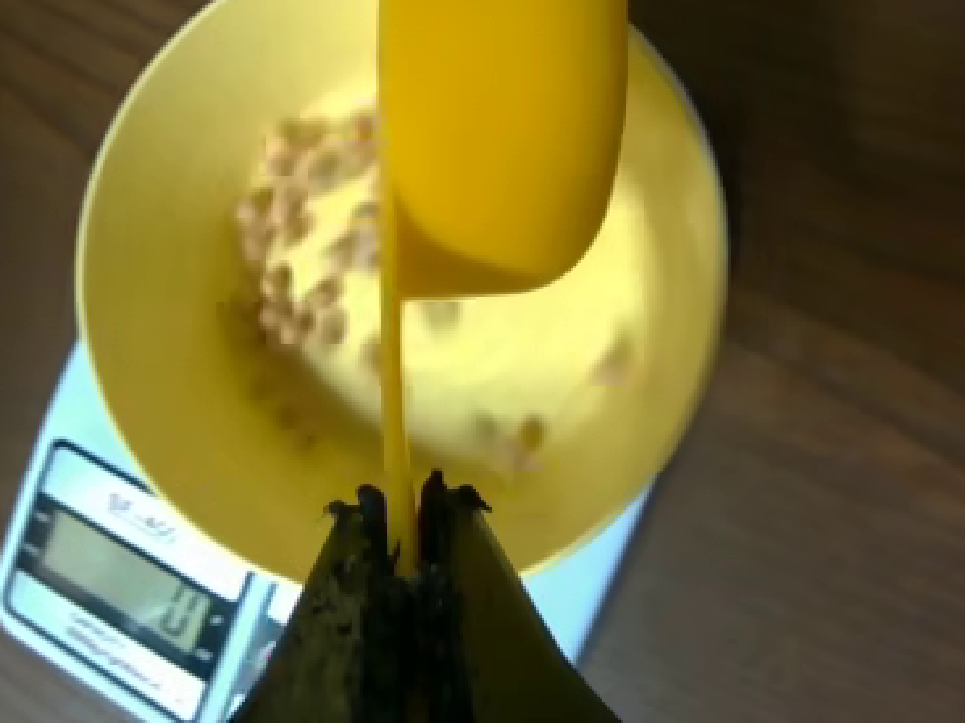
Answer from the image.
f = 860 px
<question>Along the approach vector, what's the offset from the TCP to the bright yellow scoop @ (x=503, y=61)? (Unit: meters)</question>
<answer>Approx. 0.029m.</answer>
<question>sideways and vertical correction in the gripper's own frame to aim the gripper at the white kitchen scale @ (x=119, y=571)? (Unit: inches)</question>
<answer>Left: 2.8in; down: 3.9in.</answer>
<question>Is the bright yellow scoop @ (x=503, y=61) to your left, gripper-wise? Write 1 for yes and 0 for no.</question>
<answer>0</answer>
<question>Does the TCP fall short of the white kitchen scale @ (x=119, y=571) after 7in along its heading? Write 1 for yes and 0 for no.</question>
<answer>0</answer>
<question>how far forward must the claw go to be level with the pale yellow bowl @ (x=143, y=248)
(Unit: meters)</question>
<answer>Approx. 0.090m.</answer>
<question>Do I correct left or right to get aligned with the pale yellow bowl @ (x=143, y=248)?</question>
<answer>Left.</answer>
